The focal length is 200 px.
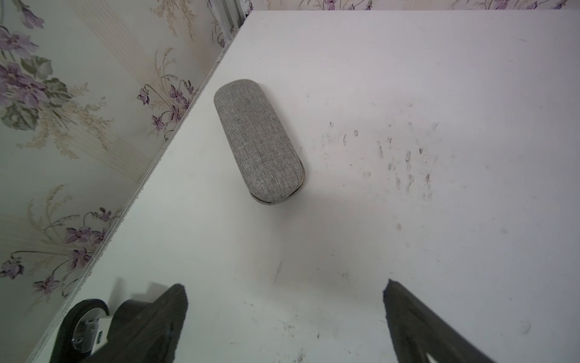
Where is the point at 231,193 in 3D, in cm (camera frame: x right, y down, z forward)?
(-6.0, 1.4, 21.8)

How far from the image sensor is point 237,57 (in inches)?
12.88

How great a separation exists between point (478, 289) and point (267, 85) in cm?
29.2

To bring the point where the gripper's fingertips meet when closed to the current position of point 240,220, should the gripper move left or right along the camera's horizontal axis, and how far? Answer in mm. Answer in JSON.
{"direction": "left", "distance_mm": 47}

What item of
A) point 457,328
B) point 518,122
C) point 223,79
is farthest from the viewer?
point 223,79

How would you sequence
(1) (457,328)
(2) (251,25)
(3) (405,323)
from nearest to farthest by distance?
(3) (405,323) < (1) (457,328) < (2) (251,25)

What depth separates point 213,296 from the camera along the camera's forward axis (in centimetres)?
17.9

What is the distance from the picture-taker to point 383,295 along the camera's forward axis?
0.155m

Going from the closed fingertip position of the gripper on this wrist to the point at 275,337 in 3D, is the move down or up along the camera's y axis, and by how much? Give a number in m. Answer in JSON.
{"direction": "down", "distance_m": 0.064}

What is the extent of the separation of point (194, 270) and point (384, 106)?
0.256 metres

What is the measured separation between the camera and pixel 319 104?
25.0cm

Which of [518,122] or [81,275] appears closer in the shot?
[518,122]

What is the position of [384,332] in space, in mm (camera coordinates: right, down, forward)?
(69, 103, 146)

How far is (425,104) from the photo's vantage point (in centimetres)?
22.2

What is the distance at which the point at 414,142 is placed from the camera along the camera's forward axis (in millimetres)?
205

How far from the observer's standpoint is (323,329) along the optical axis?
0.153 m

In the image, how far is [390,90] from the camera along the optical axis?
239mm

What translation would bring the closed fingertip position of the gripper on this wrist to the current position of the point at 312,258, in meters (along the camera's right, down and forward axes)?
(0.022, 0.014, 0.081)

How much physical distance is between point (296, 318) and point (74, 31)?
34.5 cm

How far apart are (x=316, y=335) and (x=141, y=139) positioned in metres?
0.321

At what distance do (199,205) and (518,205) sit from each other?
288 millimetres

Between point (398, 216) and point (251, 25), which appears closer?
point (398, 216)

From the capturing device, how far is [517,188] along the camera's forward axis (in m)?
0.169

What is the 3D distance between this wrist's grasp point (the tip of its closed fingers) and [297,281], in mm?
82

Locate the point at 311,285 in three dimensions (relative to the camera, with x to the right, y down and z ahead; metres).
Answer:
(0.020, 0.082, 0.167)

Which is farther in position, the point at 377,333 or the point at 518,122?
the point at 518,122

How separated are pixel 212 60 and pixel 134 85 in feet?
0.549
